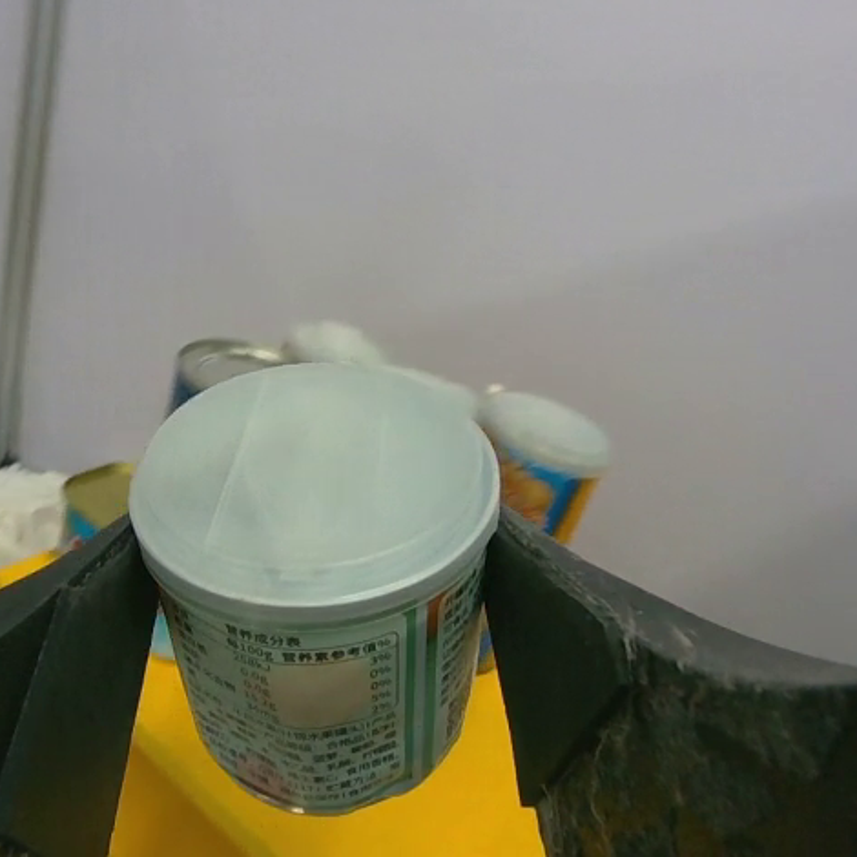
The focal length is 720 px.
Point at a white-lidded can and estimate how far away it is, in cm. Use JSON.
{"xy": [312, 505], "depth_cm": 11.8}
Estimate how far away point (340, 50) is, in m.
0.689
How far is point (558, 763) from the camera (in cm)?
9.4
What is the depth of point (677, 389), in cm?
65.7
